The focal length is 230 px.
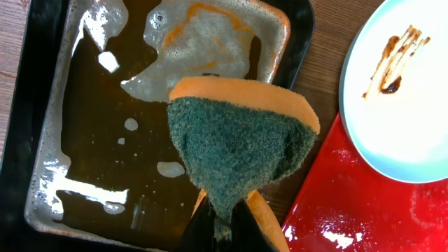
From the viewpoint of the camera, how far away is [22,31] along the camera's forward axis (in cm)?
18.0

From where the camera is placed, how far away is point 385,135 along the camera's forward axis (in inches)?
9.32

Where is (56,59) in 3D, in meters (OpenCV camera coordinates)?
(-0.132, -0.053, 0.177)

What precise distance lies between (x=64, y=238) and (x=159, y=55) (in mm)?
192

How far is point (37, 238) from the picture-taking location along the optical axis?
204 mm

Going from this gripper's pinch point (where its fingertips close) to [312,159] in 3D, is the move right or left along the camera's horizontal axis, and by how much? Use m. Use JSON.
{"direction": "right", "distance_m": 0.094}

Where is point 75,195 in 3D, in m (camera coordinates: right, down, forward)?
(-0.137, 0.063, 0.207)

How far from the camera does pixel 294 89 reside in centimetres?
22.1

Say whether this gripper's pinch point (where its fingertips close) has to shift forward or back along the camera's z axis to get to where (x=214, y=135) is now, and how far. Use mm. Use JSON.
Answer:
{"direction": "back", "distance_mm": 19}

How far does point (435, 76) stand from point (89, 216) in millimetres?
367

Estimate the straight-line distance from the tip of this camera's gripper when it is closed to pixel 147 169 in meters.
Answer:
0.14

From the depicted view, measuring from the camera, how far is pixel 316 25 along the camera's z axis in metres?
0.21

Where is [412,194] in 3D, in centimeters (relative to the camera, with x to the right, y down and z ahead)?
(22.4, 8.0, 26.7)

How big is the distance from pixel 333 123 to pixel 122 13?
218 mm

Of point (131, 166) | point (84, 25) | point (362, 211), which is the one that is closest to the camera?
point (84, 25)

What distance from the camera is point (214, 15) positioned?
0.619 feet

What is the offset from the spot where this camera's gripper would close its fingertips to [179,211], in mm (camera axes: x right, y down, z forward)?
(-44, 51, 132)

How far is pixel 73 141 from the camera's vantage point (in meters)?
0.20

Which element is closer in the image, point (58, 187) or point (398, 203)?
point (58, 187)

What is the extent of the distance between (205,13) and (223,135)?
149mm

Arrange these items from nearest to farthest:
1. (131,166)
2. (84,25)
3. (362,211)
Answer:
(84,25)
(131,166)
(362,211)

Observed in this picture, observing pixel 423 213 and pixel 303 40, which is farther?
pixel 423 213

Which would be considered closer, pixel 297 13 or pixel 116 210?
pixel 297 13

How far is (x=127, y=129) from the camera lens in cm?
20.2

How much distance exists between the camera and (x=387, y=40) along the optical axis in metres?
0.21

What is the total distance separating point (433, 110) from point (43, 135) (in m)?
0.38

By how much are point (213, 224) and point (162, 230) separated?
0.607 feet
